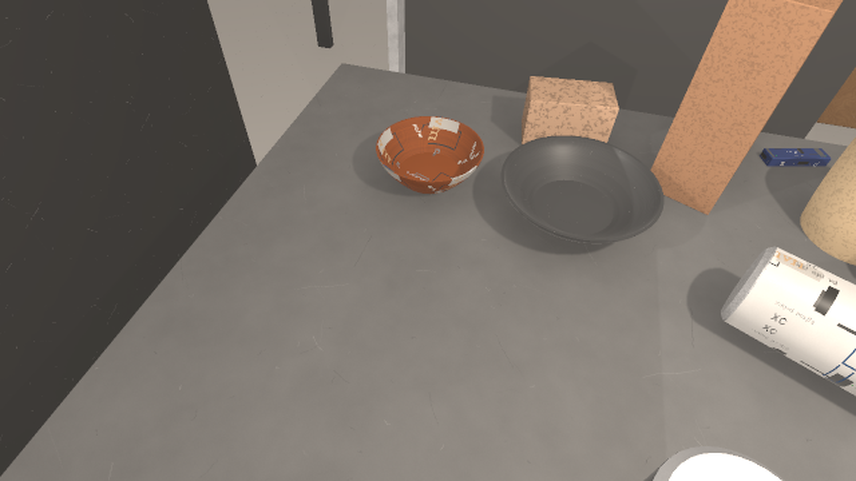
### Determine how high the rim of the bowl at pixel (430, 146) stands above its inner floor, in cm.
around 3.1 cm

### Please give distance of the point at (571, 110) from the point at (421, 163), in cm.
around 16.1 cm

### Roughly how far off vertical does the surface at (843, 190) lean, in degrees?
around 2°

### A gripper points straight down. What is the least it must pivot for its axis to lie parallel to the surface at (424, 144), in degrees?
around 39°

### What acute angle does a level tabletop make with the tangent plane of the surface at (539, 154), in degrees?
around 44°

